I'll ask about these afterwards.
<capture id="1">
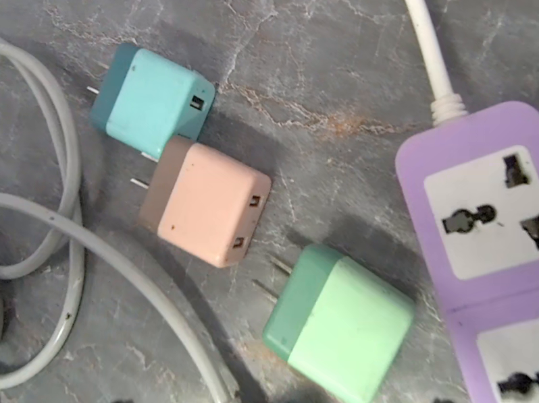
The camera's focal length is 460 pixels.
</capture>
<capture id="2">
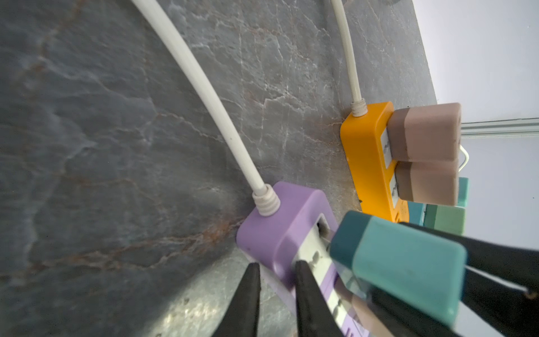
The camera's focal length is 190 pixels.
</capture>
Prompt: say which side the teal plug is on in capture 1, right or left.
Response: left

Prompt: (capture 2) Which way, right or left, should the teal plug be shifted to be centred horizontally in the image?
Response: left

